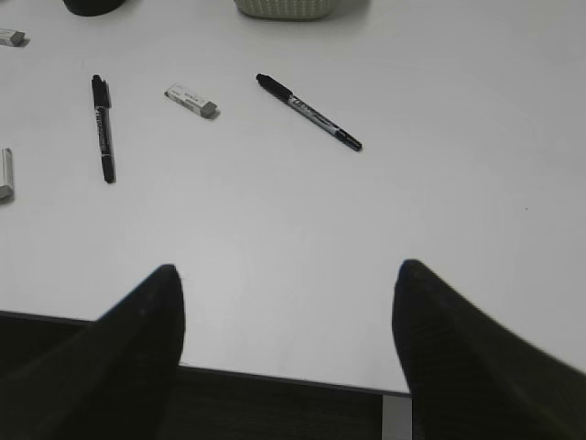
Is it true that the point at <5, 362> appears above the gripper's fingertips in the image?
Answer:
No.
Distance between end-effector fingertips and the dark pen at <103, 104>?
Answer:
408 millimeters.
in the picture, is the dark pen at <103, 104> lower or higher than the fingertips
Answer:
Higher.
